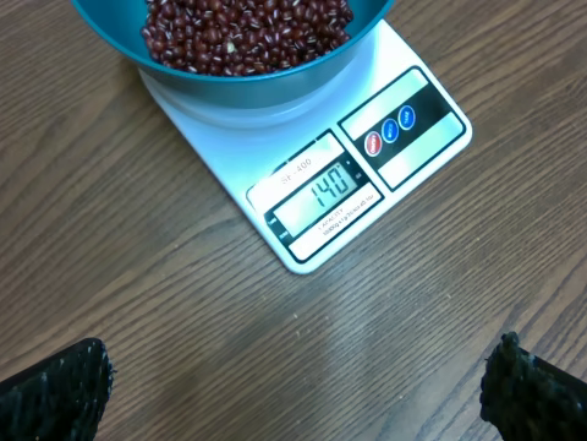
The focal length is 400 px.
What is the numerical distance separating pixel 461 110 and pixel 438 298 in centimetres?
13.1

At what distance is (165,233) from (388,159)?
5.89 inches

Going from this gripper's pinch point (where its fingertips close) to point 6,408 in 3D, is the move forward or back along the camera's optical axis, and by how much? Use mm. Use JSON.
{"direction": "back", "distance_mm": 30}

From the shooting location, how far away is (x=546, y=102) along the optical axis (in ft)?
0.902

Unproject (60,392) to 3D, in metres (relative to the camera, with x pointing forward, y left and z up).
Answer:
(0.079, 0.046, -0.034)

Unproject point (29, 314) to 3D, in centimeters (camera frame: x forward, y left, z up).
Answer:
(24.9, 16.4, -5.8)

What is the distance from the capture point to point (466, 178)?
26.4 cm

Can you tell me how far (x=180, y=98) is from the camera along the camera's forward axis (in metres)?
0.228

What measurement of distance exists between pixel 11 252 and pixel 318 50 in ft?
0.753

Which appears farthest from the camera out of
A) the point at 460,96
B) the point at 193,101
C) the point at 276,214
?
the point at 460,96

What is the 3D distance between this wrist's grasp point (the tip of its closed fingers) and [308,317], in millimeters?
155

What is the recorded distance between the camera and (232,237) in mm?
258

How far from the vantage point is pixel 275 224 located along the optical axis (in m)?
0.240

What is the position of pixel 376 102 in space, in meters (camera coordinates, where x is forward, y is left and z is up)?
(0.252, -0.053, 0.075)

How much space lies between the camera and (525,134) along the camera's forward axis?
0.271 meters

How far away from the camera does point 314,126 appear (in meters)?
0.248

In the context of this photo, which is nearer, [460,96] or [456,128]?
[456,128]

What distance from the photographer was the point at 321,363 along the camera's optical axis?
0.243 metres

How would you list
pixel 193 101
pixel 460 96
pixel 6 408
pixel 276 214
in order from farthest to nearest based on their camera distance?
pixel 460 96 → pixel 276 214 → pixel 193 101 → pixel 6 408

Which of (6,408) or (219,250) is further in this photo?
(219,250)

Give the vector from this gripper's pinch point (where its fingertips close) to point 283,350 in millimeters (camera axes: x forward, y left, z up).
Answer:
(149, 8, -46)

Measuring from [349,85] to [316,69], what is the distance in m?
0.084

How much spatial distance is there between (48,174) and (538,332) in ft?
1.099

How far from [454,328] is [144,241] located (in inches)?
8.04

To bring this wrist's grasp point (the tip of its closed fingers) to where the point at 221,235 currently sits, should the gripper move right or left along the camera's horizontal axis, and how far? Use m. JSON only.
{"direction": "left", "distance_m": 0.048}

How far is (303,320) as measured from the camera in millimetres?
247

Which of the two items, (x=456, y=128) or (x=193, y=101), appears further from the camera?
(x=456, y=128)
